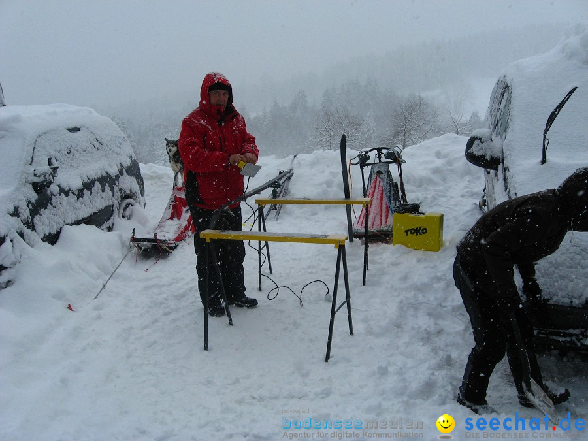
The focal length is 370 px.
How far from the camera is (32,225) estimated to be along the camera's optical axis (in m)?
3.76

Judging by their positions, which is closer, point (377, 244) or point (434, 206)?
point (377, 244)

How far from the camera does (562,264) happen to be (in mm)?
2381

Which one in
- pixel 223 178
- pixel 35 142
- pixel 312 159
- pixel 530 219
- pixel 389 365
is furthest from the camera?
pixel 312 159

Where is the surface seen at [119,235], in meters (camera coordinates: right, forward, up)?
(-2.42, 5.11, -0.21)

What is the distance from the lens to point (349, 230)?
475cm

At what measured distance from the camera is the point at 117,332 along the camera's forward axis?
335 centimetres

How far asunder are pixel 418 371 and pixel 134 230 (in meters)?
4.32

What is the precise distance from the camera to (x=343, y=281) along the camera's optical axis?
4.27m

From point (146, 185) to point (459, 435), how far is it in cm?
937

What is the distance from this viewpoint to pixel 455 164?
7875mm

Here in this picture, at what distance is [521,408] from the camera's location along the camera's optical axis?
7.48 feet

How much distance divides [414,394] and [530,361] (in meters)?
0.73

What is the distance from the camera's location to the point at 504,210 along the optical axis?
2.21 m

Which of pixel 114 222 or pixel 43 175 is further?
pixel 114 222

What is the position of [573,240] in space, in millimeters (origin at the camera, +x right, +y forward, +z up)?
(1865, 2451, -131)

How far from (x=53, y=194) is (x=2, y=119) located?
3.14 feet

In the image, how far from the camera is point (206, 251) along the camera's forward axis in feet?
9.98

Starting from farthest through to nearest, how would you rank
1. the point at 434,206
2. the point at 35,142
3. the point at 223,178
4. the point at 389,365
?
the point at 434,206
the point at 35,142
the point at 223,178
the point at 389,365

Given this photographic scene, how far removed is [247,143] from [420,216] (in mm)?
2348

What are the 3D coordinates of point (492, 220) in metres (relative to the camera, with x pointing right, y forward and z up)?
(1.22, 2.27, 0.00)

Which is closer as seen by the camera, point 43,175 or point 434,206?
point 43,175

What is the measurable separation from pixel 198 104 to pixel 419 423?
3.06 meters
